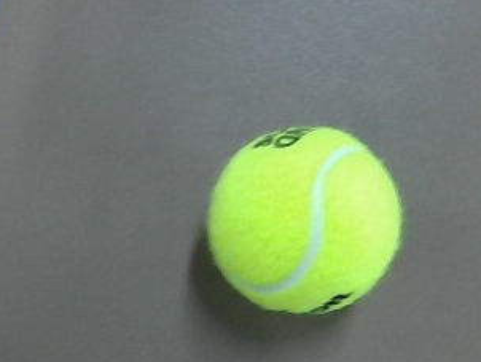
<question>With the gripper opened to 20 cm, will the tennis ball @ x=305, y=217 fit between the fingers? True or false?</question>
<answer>True.</answer>
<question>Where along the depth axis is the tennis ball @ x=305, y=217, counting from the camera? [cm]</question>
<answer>22.9 cm.</answer>
